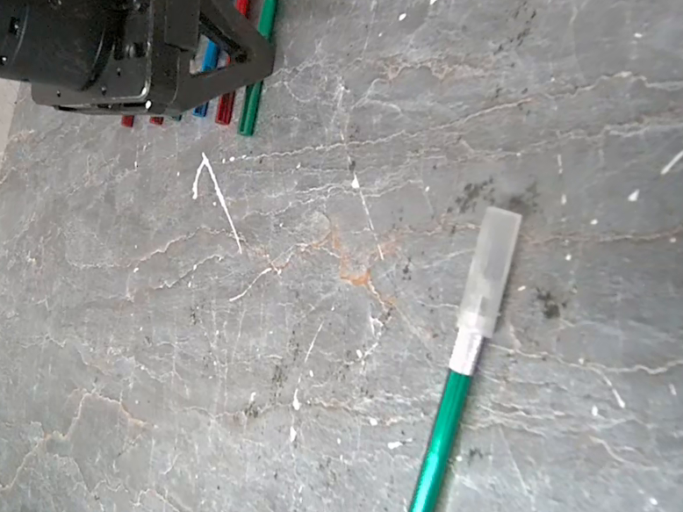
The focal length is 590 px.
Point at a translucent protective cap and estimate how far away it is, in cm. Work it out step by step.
Pixel: (497, 241)
Opposite edges: (474, 329), (504, 210)
Size in the image = sqrt((504 - 474)**2 + (329 - 210)**2) = 123 px
Real size ~ 3.9 cm
Distance = focal length * real size / size in the image = 590 * 3.9 / 123 = 18.7 cm
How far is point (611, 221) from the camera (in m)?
0.181
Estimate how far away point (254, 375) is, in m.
0.283
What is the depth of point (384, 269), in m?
0.238
